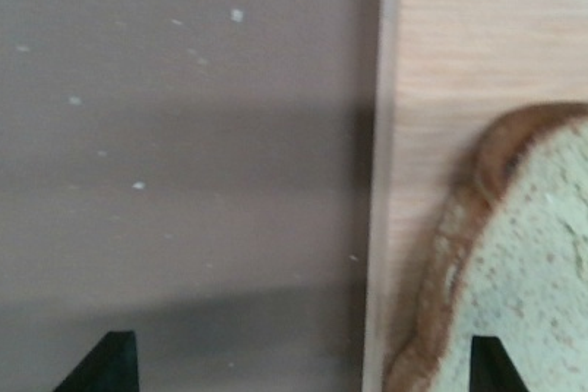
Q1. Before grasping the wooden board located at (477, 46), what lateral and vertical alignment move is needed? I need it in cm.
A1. right: 5.5 centimeters, up: 8.9 centimeters

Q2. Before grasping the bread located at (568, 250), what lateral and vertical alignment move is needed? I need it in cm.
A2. right: 8.9 centimeters, up: 1.8 centimeters

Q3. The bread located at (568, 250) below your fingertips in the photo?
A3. no

